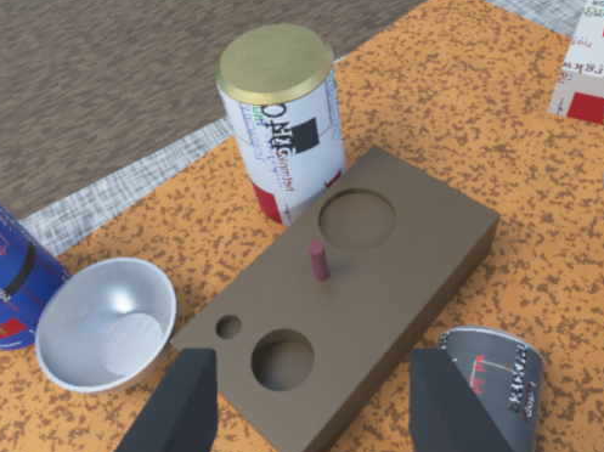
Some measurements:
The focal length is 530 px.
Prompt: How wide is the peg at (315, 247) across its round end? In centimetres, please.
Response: 0.8

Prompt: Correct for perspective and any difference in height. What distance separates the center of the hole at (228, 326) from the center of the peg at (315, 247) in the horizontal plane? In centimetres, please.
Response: 5.8

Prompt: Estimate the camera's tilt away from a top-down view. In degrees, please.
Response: 35

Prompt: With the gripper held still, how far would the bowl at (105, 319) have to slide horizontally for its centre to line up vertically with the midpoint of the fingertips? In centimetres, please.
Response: 15.9

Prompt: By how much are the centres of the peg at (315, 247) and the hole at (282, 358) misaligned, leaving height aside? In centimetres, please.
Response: 5.1

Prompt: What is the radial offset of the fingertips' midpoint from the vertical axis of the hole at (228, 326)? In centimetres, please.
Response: 9.5

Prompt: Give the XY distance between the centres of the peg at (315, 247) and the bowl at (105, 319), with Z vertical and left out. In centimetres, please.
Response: 12.6

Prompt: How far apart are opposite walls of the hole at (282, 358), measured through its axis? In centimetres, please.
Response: 3.3

